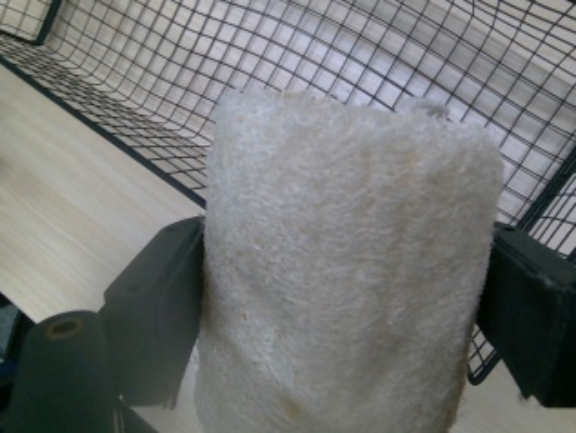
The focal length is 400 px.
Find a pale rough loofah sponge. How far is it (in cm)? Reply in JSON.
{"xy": [355, 193], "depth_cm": 6.3}
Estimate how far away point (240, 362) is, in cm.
7.8
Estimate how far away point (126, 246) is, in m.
0.29
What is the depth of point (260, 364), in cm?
7.5
